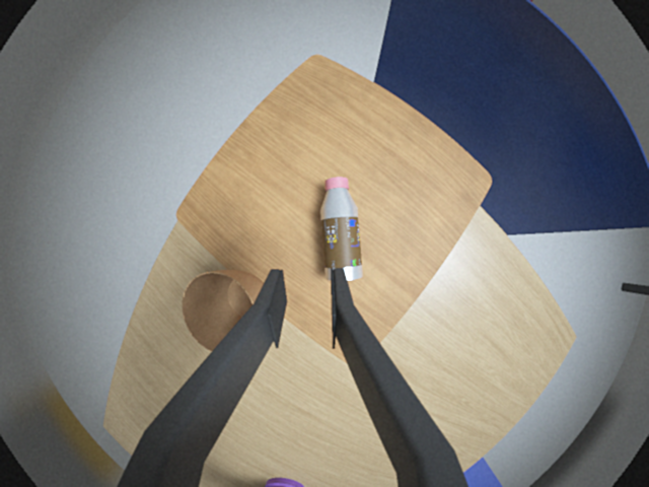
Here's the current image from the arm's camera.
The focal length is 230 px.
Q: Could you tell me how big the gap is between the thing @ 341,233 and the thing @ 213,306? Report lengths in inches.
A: 3.0
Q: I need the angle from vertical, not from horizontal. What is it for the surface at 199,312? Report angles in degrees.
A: 4
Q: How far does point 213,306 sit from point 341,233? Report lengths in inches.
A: 7.7
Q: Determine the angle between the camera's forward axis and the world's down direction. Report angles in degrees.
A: 3
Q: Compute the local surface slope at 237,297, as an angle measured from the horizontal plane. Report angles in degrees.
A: 0
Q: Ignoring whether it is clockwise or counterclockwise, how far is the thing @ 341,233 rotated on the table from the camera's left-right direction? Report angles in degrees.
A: 85
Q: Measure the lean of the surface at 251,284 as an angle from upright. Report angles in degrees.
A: 4
